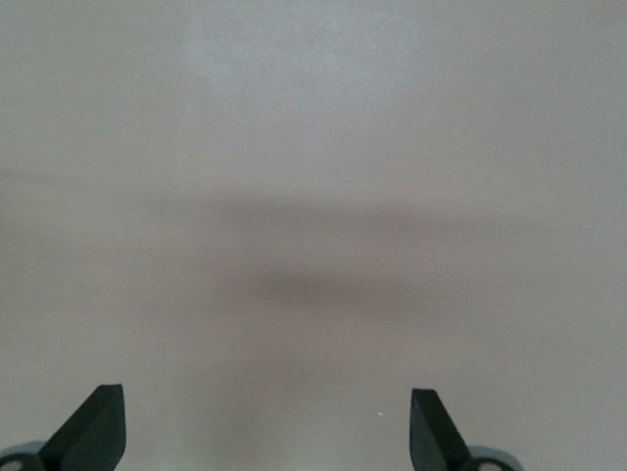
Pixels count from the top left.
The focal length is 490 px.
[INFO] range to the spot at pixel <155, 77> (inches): 21
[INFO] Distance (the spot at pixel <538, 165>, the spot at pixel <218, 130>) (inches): 14
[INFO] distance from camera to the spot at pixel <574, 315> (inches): 23
